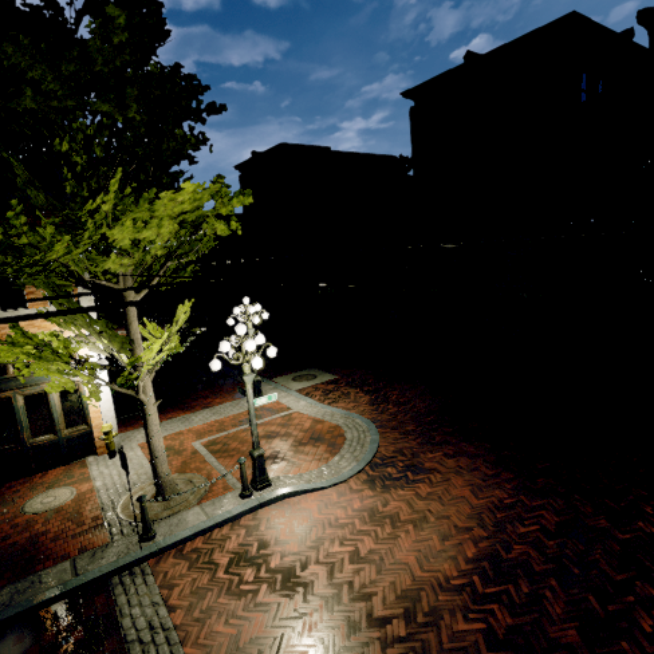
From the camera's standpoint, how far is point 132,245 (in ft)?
25.2

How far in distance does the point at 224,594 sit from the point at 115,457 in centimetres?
661

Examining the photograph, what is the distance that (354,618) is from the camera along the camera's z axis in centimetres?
625

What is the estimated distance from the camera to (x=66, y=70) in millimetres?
6570

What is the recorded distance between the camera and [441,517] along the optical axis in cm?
818

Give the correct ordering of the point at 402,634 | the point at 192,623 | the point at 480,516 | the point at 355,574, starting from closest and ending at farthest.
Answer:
1. the point at 402,634
2. the point at 192,623
3. the point at 355,574
4. the point at 480,516

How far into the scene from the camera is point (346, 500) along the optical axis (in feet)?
30.0

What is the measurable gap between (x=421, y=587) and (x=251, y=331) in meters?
9.98

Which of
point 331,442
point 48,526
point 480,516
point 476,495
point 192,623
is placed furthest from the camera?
point 331,442

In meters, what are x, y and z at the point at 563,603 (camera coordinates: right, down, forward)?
(3.40, 3.95, 5.97)

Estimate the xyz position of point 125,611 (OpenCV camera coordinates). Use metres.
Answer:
(-3.07, 4.38, 6.99)

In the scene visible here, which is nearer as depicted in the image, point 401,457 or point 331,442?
point 401,457

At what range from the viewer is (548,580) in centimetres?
639

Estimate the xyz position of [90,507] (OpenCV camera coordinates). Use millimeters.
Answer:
(-5108, 3914, 9913)

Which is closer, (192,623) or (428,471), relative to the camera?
(192,623)

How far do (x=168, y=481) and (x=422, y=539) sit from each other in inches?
220

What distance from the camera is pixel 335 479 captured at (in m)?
9.90

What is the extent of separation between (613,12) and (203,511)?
333 feet

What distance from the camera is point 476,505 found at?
27.6 ft

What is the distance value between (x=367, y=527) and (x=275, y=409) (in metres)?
6.88

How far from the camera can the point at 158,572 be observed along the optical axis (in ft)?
25.4

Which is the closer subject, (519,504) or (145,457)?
(519,504)

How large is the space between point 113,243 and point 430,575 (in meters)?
7.63
